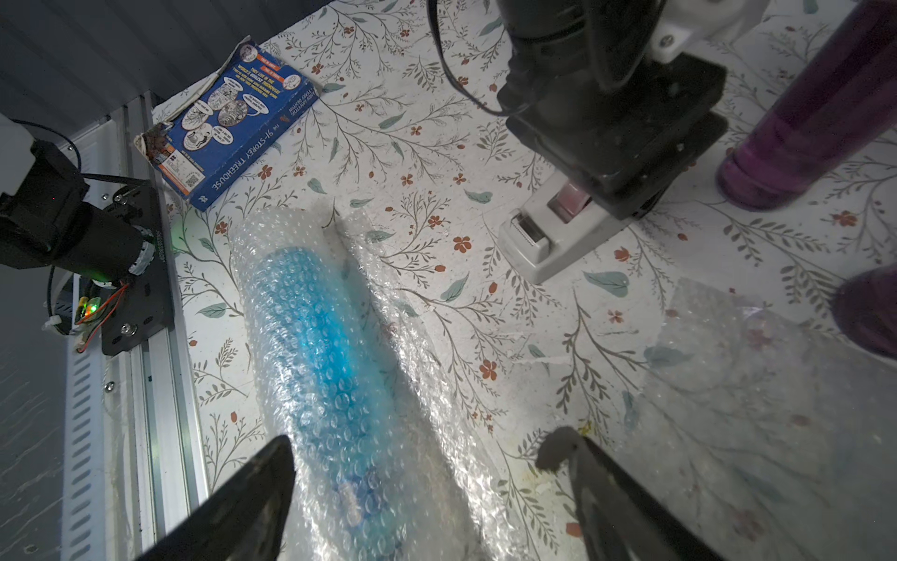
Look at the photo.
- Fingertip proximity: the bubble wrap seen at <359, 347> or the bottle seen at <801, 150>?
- The bubble wrap
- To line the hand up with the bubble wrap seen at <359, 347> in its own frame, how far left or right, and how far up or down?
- 2.3 inches left, 2.4 inches down
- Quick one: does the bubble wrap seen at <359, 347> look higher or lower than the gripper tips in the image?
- Higher
